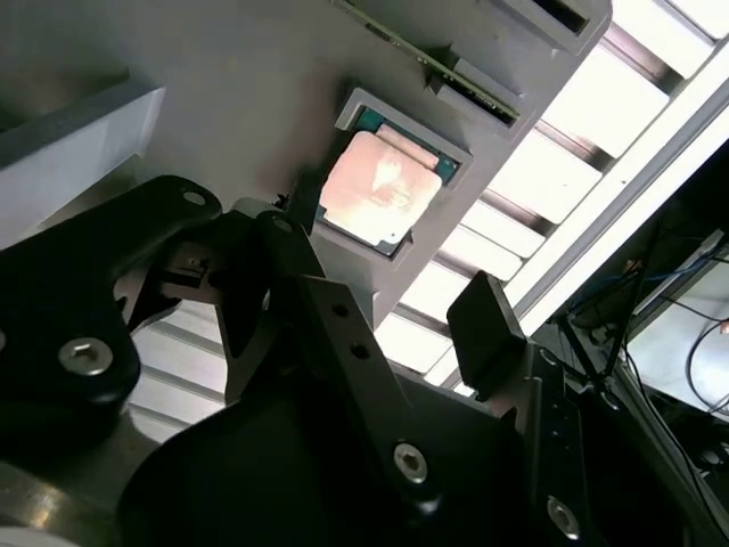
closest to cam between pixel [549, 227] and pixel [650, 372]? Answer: pixel [549, 227]
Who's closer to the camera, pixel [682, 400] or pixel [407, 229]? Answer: pixel [407, 229]
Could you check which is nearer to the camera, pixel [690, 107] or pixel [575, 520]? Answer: pixel [575, 520]
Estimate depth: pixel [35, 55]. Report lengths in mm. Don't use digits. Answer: one hundred seventy-nine millimetres
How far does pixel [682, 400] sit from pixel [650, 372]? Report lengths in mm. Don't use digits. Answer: one hundred eighty-three millimetres
